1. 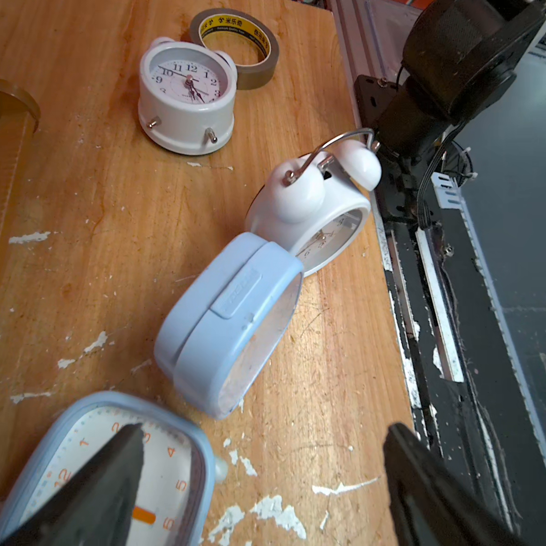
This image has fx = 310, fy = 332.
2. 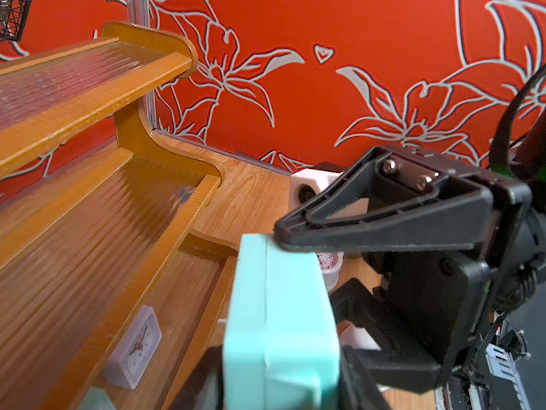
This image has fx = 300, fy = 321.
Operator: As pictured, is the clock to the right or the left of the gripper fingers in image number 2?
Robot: left
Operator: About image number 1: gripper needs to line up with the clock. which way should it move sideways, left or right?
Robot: left
